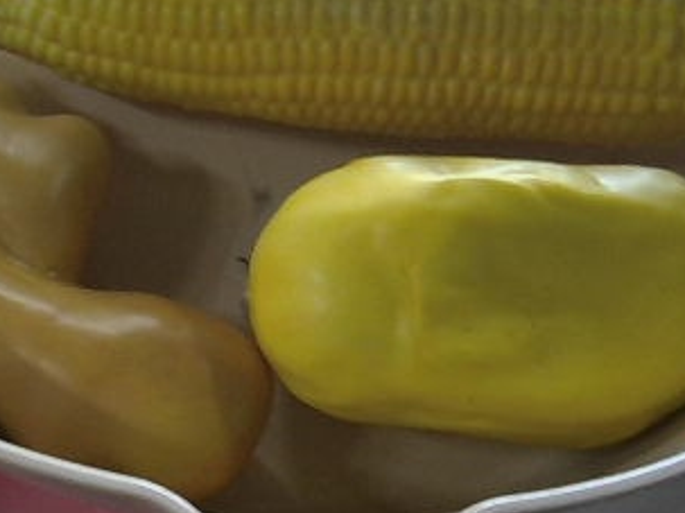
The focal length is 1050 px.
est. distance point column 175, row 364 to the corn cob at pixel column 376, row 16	8 cm
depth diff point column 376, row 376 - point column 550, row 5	-3 cm
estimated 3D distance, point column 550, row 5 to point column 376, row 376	8 cm
